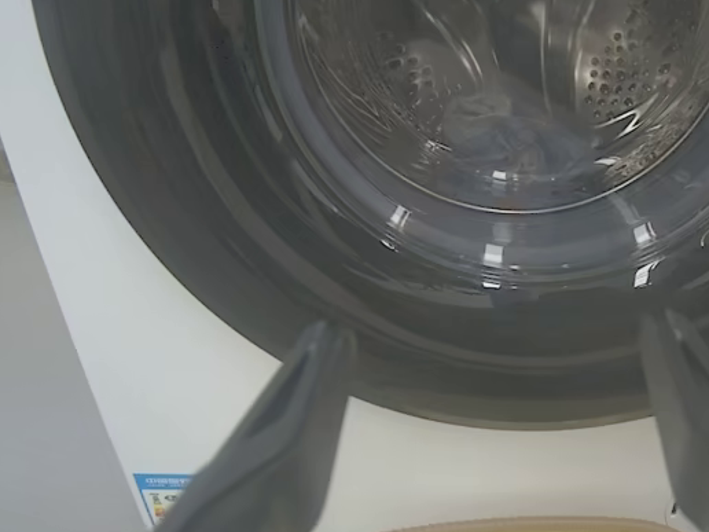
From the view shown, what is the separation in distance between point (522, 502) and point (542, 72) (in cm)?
34.9

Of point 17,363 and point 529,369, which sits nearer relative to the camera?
point 529,369

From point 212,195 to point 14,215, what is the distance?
3.146ft

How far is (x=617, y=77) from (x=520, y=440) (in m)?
0.280

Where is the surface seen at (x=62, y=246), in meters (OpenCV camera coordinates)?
(-0.171, -0.011, 0.456)

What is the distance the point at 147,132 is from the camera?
375 mm

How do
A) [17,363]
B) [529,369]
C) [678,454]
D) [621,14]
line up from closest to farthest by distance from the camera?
[678,454]
[621,14]
[529,369]
[17,363]

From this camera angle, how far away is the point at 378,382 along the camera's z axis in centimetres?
43.1

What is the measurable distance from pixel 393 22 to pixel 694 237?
21.2 centimetres

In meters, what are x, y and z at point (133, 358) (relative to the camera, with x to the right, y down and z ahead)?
(-0.143, 0.063, 0.498)

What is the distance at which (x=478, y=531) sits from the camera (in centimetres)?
47.3

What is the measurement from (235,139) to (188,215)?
0.161 feet

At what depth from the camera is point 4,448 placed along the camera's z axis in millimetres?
794

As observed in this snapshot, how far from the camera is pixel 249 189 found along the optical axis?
1.290 feet

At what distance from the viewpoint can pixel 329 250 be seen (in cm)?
40.8

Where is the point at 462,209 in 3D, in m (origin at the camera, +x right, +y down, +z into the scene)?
(0.066, -0.033, 0.404)

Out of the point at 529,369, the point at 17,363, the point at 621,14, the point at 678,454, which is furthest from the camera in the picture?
the point at 17,363

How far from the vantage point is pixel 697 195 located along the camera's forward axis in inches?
14.40

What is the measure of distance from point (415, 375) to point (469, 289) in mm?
65

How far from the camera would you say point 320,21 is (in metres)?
0.366

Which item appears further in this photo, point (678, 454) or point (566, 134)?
point (566, 134)

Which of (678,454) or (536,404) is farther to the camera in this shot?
(536,404)

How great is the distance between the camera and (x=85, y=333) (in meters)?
0.492
